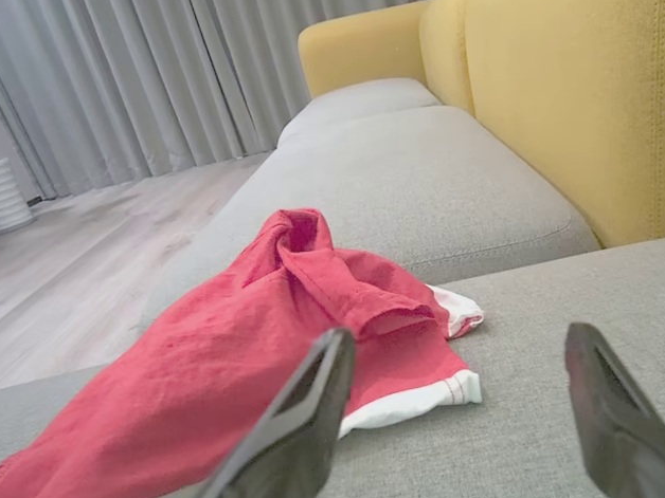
In this picture, how far from the camera is the pale wooden floor at [40, 279]?
A. 3.36 meters B. 5.22 meters C. 2.16 meters

C. 2.16 meters

Could you figure out which of the point at [181, 128] and the point at [370, 81] is farther away?
A. the point at [370, 81] B. the point at [181, 128]

B. the point at [181, 128]

Which sits further from the lens, the point at [36, 309] or the point at [424, 478]?
A. the point at [424, 478] B. the point at [36, 309]

B. the point at [36, 309]

Is the separation between the point at [231, 237] and the camera under 0.4 meters?
A. No B. Yes

A. No

What depth would a depth sensor at the camera report for the point at [168, 463]?
A. 0.22 meters B. 0.12 meters C. 0.07 meters D. 0.40 meters

A. 0.22 meters

How far do you reckon the point at [168, 463] is from the pale wooden floor at [40, 279]?
A. 2.18 meters B. 4.69 meters C. 3.19 meters

A. 2.18 meters

